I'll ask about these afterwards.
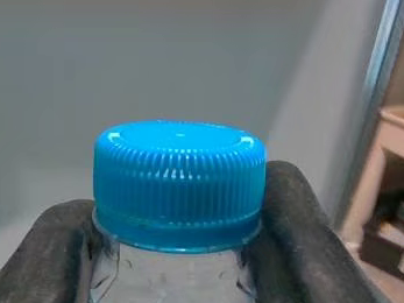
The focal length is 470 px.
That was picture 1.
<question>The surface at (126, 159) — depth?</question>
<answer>71 mm</answer>
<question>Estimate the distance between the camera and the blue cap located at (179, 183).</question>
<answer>69 mm</answer>
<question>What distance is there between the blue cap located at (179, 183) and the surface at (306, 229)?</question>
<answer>20 mm</answer>
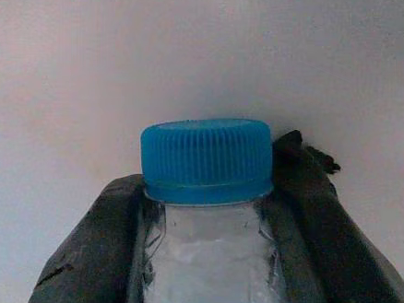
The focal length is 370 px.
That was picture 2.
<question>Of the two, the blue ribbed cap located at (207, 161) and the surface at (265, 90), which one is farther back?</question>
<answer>the surface at (265, 90)</answer>
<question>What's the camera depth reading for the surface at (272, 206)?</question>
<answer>78 mm</answer>
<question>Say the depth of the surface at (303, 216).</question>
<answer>71 mm</answer>
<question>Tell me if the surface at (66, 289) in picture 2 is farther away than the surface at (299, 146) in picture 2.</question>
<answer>no</answer>
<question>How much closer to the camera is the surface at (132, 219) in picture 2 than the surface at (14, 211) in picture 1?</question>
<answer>212 mm</answer>
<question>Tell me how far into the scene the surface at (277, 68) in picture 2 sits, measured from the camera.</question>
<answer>95 mm</answer>
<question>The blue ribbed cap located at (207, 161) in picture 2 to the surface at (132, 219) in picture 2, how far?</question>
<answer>19 mm</answer>
